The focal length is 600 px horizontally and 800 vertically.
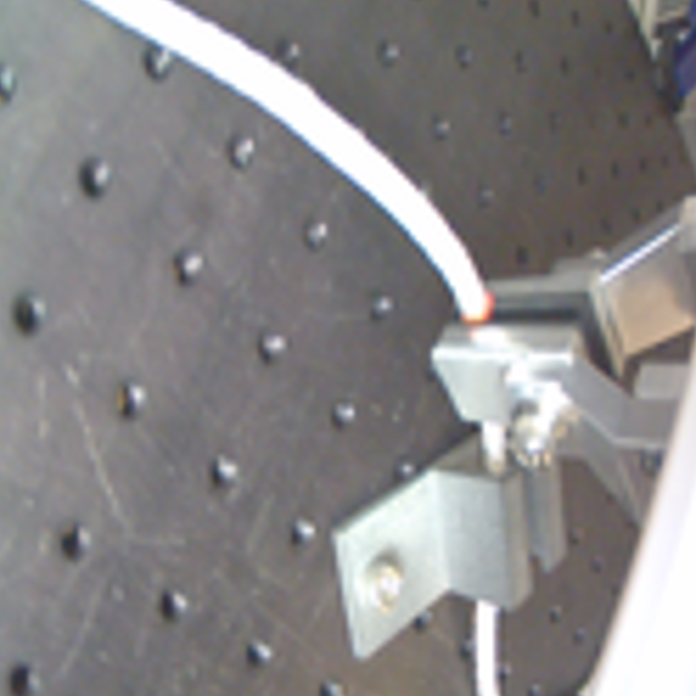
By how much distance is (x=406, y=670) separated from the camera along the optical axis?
0.554ft

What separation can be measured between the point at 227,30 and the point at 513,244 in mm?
114

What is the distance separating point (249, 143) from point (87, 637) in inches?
3.64

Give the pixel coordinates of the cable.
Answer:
(311, 120)

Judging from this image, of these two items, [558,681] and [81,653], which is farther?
[558,681]

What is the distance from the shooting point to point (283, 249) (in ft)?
0.475

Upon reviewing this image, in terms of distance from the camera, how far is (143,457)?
0.122 m

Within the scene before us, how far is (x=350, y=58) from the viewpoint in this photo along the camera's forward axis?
159mm

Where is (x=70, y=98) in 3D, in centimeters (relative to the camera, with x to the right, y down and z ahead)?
(-5.8, -3.9, 11.3)

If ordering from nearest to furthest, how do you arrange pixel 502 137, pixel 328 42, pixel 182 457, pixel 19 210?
pixel 19 210 < pixel 182 457 < pixel 328 42 < pixel 502 137

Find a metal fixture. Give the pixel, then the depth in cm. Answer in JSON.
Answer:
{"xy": [446, 552], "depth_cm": 17.2}

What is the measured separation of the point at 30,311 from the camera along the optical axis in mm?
108

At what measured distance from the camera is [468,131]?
19.0 cm

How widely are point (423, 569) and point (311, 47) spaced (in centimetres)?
11.4

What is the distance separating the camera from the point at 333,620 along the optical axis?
6.00 inches

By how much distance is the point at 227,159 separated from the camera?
0.445 ft

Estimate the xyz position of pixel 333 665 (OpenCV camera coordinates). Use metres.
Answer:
(-0.004, 0.064, 0.152)

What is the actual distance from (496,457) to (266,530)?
69mm

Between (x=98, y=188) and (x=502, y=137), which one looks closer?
(x=98, y=188)
